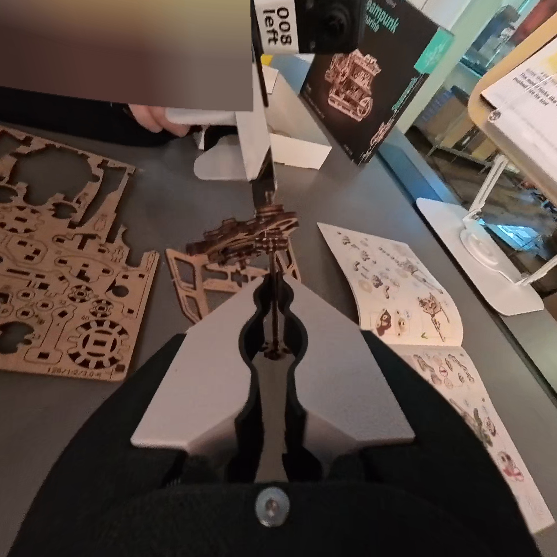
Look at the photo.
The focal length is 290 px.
The image puts the white sheet stand seen at (487, 240) at a depth of 512 mm.
The punched wooden parts sheet seen at (22, 255) sits 174 mm from the camera.
Straight-line distance, the assembly seen at (249, 236) to the open instruction booklet seen at (404, 293): 219 mm.
From where the picture was taken, the surface at (427, 385) is about 75 mm away.
The direct distance between the cut-out frame remnant seen at (188, 290) and the black kit box seen at (374, 78) works out to 439 mm.
